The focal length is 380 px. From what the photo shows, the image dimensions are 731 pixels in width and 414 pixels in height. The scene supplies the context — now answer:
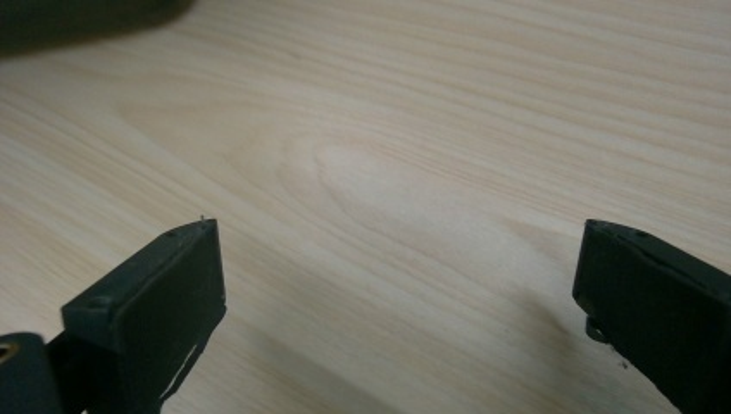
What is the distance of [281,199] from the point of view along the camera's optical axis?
12.7 centimetres

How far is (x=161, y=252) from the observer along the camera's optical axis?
0.219ft

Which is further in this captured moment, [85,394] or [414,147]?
[414,147]

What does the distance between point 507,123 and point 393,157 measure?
0.045m

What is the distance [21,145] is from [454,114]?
172 mm

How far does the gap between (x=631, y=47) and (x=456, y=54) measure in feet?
0.237

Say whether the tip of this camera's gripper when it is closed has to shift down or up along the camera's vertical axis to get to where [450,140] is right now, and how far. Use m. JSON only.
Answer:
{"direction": "up", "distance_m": 0.033}

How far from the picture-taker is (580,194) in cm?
12.1

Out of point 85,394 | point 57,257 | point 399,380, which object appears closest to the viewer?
point 85,394

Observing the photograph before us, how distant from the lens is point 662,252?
0.224ft

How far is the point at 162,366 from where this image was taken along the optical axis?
0.207 feet

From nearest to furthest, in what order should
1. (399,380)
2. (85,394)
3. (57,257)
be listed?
(85,394) < (399,380) < (57,257)

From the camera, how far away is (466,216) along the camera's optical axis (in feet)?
0.392

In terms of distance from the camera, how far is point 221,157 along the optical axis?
0.139 meters

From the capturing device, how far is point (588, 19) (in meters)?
0.165

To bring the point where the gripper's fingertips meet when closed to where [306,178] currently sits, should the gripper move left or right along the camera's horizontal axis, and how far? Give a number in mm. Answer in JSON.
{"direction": "left", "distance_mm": 29}

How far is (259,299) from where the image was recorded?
0.110 metres

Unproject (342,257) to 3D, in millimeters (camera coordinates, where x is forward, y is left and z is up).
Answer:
(115, 7, -15)

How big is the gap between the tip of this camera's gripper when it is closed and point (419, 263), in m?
0.011

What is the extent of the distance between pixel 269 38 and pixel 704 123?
17.6 centimetres

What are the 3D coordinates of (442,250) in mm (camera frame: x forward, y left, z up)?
(114, -24, -13)

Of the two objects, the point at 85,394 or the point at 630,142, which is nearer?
the point at 85,394

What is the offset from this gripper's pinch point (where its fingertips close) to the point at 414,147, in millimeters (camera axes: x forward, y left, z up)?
(23, -9, 30)

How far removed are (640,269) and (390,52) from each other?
0.421 feet

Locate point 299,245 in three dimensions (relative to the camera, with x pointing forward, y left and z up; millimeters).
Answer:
(118, 20, -12)

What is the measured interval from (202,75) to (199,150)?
44 millimetres

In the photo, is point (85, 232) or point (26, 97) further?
point (26, 97)
